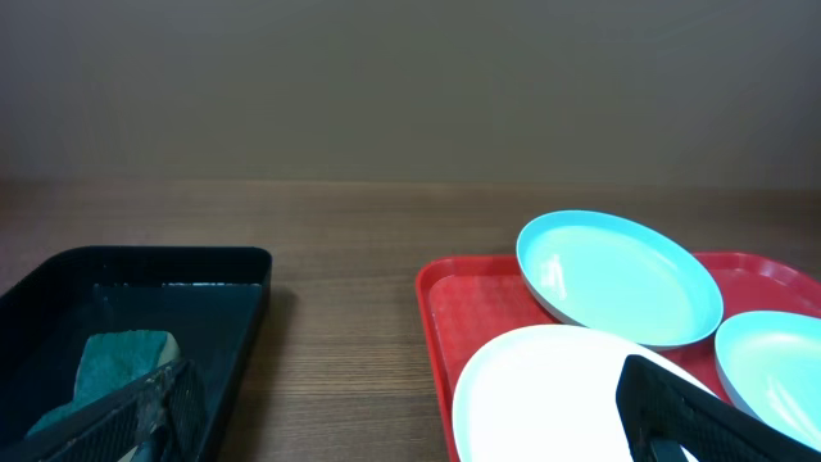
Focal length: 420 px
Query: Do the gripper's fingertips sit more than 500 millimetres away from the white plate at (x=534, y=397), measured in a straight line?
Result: no
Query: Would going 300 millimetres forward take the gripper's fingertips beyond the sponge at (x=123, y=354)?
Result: yes
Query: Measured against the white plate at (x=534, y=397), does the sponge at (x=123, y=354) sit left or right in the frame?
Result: left
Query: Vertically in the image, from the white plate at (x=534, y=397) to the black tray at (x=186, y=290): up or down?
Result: up
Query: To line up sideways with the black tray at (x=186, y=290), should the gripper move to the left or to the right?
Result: left
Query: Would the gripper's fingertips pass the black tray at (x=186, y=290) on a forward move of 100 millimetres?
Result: no
